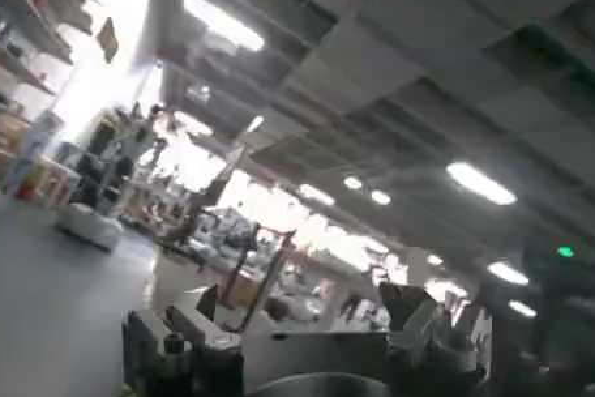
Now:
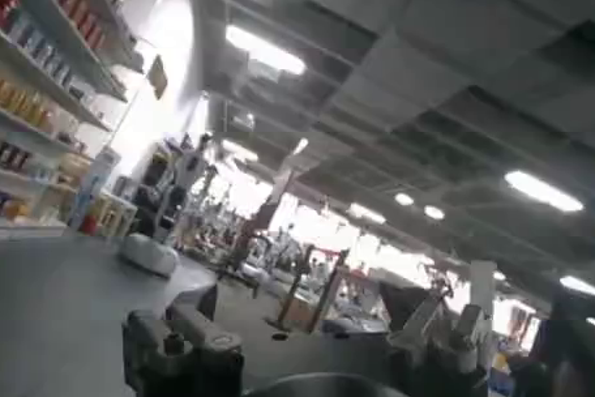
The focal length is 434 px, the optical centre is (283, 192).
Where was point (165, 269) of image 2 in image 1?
[107, 241]
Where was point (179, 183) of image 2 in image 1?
[126, 153]
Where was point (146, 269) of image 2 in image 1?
[86, 241]
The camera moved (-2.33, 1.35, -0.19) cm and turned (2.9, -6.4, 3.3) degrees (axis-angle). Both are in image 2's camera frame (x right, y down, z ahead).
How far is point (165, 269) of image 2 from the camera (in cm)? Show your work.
Match in image 1: (107, 241)
Lens distortion: small
Corrected for the turn = (107, 241) rotated by (-2.9, 6.4, -3.3) degrees = (164, 270)
Disparity in x = 164 - 165 = -1 px, too small to triangulate
Depth ≈ 544.1 cm
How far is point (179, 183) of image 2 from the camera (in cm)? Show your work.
Match in image 1: (126, 153)
Lens distortion: small
Corrected for the turn = (126, 153) rotated by (-2.9, 6.4, -3.3) degrees = (178, 183)
Disparity in x = 178 - 179 = -1 px, too small to triangulate
Depth ≈ 522.4 cm
